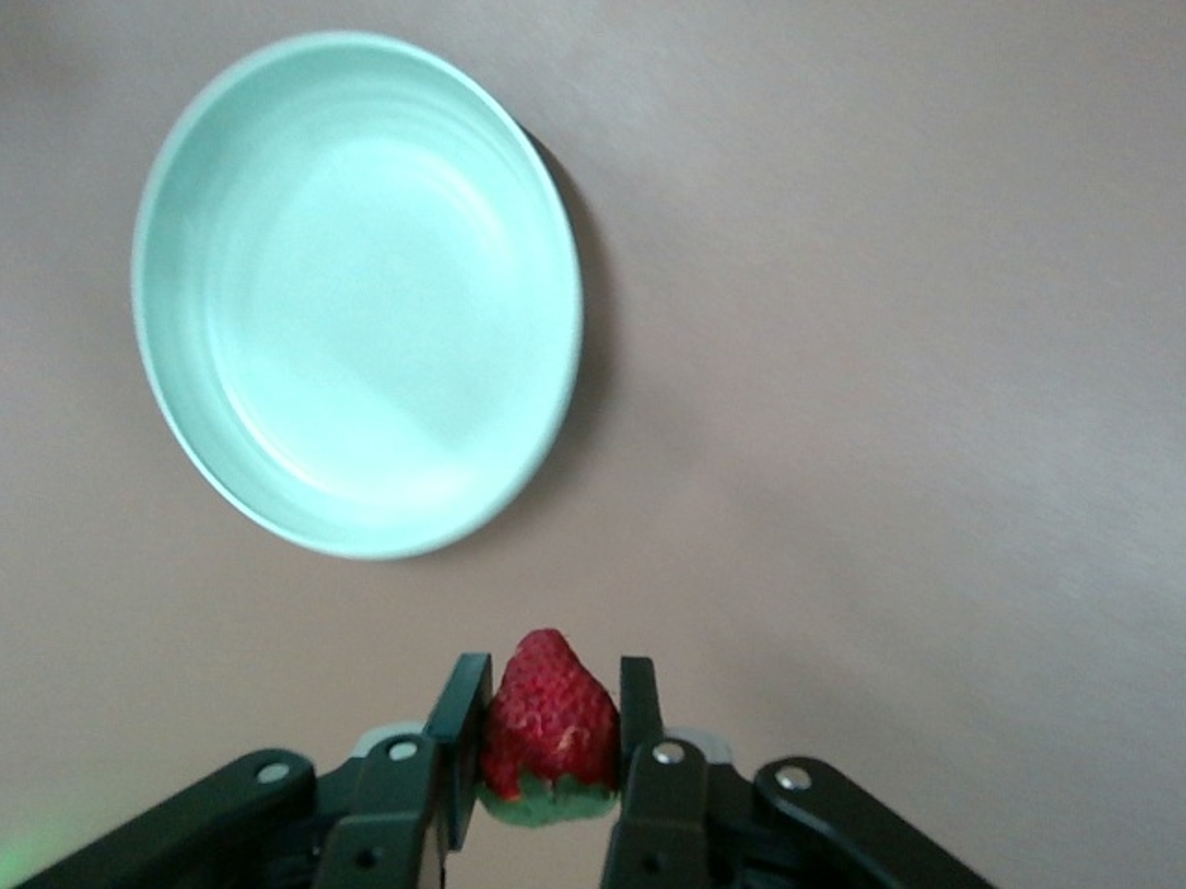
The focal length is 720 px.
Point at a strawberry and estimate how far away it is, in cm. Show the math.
Pixel: (549, 732)
Opposite edges: (549, 628), (549, 823)
Span in the image = 823 - 628 = 195 px
Physical span: about 3.7 cm
Depth = focal length * physical span / span in the image = 720 * 3.7 / 195 = 13.7 cm
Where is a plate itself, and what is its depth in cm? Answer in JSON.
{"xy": [356, 276], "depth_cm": 30.0}
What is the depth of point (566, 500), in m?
0.294
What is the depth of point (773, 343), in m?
0.262
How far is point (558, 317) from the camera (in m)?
0.264
